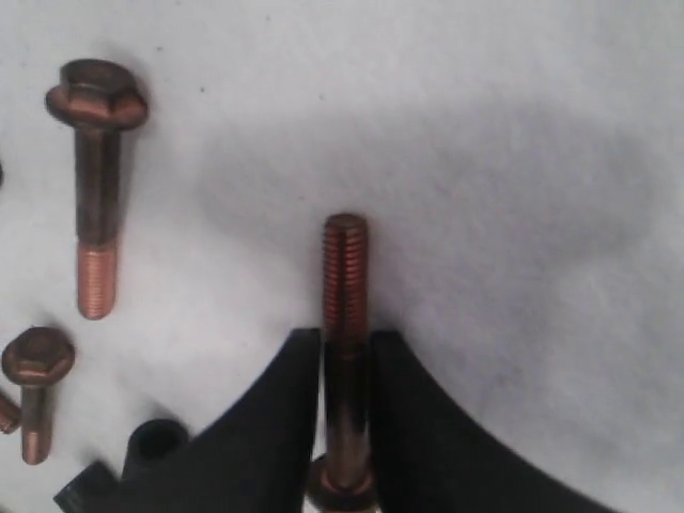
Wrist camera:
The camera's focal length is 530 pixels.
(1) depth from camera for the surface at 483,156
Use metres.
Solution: Roughly 0.083 metres
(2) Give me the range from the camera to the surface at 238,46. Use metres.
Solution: Roughly 0.092 metres
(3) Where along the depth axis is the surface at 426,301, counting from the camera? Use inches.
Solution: Roughly 3.8 inches
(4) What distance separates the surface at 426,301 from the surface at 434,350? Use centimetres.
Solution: Roughly 1.0 centimetres
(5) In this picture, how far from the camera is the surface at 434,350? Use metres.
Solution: Roughly 0.100 metres
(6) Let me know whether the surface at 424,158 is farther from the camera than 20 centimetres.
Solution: No
